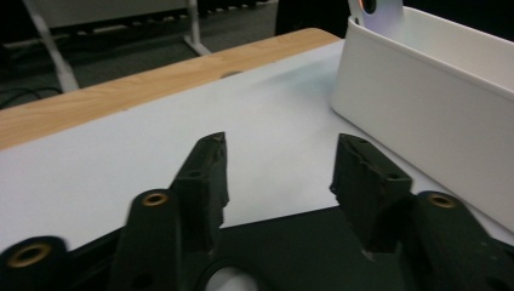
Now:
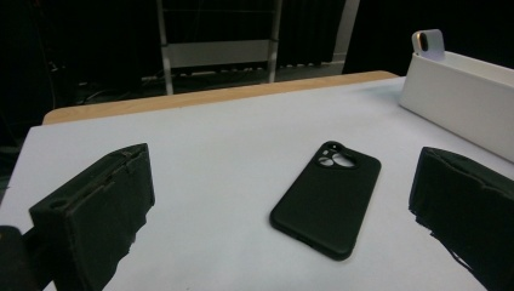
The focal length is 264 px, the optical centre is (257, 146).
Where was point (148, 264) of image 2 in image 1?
out of view
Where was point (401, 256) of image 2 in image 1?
out of view
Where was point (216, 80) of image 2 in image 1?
[128, 37]
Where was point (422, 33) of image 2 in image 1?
out of view
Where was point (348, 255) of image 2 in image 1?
out of view
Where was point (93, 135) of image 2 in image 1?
out of view
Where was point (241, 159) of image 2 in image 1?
out of view
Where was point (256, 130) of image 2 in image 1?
out of view
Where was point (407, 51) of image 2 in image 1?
out of view
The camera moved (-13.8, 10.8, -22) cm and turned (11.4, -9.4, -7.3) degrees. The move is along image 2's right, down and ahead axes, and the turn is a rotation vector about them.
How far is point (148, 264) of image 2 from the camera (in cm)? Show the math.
Same point in image 1: out of view, so can't triangulate
Depth by eye: about 20.6 cm
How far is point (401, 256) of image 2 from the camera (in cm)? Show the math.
Same point in image 1: out of view, so can't triangulate
Depth by eye: about 22.8 cm
